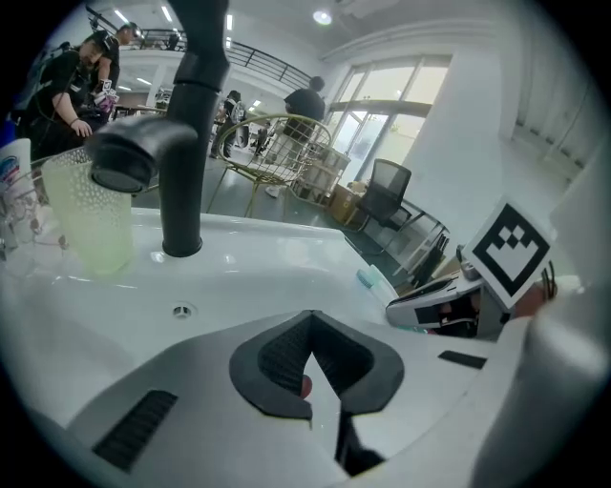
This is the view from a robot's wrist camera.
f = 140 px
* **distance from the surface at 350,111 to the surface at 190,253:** 494.3 centimeters
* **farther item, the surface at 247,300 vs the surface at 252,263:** the surface at 252,263
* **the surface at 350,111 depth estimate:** 313.1 centimeters
